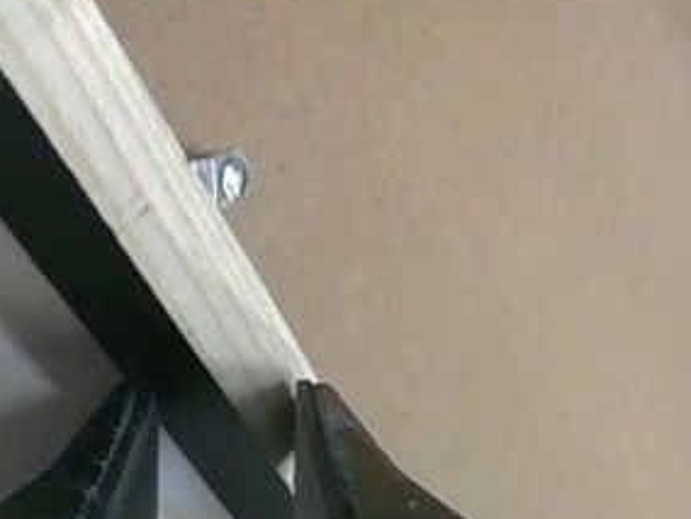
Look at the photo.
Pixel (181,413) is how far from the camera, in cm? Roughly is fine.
approx. 15 cm
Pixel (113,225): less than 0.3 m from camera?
yes
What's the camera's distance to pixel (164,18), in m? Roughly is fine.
approx. 0.14 m
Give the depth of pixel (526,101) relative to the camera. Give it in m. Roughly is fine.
approx. 0.24 m
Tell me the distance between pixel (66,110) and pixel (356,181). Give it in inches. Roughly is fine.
approx. 3 in
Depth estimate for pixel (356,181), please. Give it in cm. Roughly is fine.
approx. 19 cm
